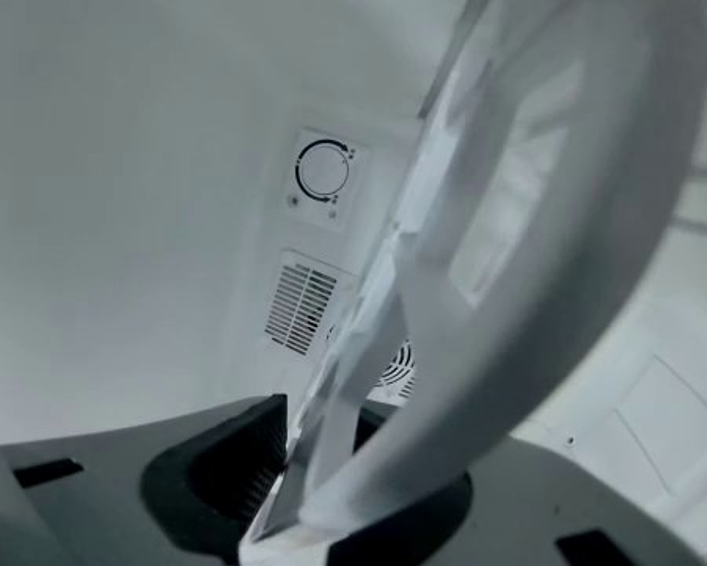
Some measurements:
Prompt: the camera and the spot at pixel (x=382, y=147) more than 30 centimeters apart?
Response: No

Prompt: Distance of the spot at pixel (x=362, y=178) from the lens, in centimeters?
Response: Roughly 16.0 centimeters

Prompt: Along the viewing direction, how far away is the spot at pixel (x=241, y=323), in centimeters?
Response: Roughly 21.3 centimeters

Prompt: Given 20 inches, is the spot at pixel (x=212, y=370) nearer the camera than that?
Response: Yes

